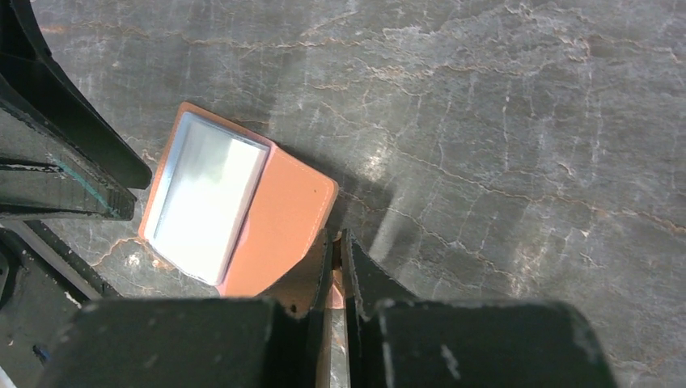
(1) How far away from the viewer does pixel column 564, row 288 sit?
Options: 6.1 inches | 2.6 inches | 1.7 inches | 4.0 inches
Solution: 6.1 inches
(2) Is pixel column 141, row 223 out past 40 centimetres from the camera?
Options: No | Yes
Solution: No
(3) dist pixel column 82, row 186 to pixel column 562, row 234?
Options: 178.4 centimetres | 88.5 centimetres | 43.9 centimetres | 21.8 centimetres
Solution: 21.8 centimetres
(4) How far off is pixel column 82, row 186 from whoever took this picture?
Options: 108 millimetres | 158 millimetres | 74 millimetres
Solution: 158 millimetres
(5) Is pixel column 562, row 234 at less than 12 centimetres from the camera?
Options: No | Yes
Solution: No
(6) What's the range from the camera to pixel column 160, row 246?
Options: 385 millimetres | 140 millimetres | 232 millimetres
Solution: 232 millimetres
